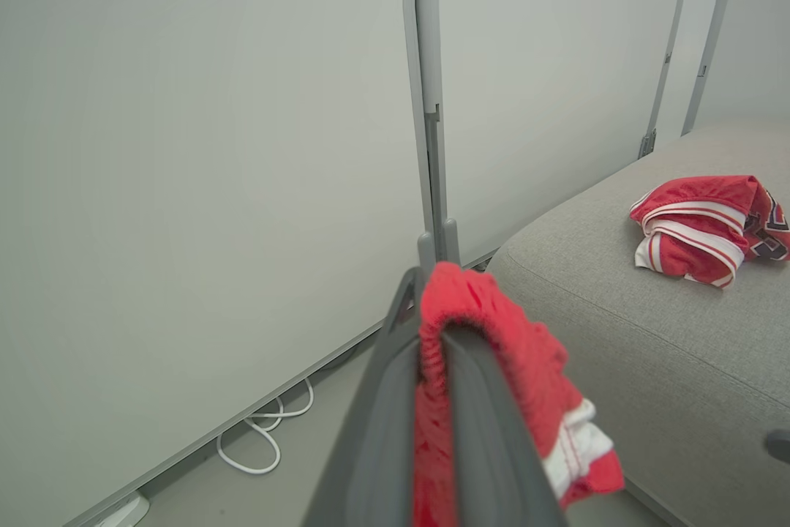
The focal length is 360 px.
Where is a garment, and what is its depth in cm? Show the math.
Location: (708, 217)
Endpoints: (706, 176), (719, 287)
Span in the image = sqrt((719 - 706)^2 + (287 - 176)^2) = 112 px
Real span ≈ 12.5 cm
Depth = focal length * real span / span in the image = 360 * 12.5 / 112 = 40.2 cm
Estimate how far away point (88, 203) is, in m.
0.391
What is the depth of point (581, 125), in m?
1.051
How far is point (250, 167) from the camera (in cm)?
49.9
